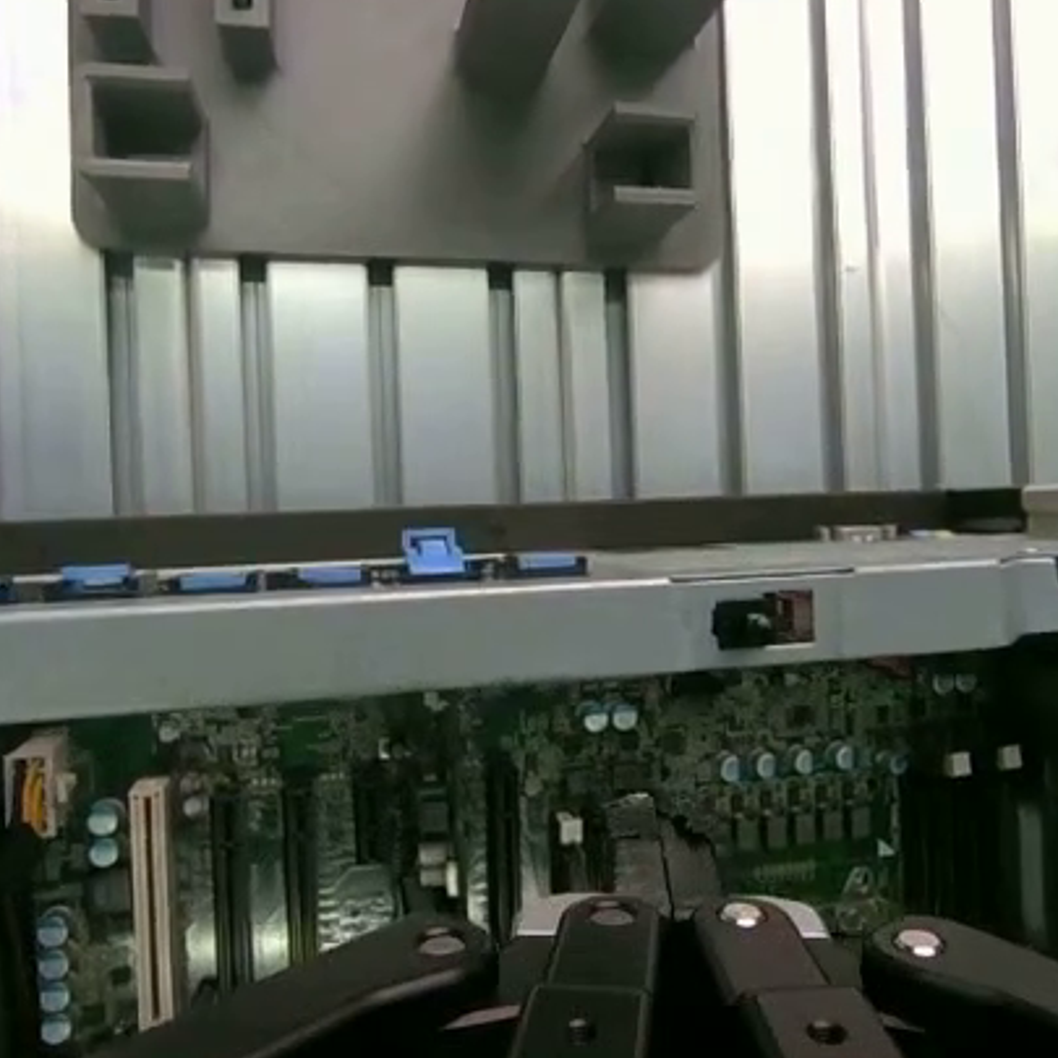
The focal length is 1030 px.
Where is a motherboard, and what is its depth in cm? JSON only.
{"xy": [220, 845], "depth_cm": 30.3}
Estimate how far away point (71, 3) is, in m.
0.31
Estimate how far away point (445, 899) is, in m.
0.32
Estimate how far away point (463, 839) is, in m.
0.32
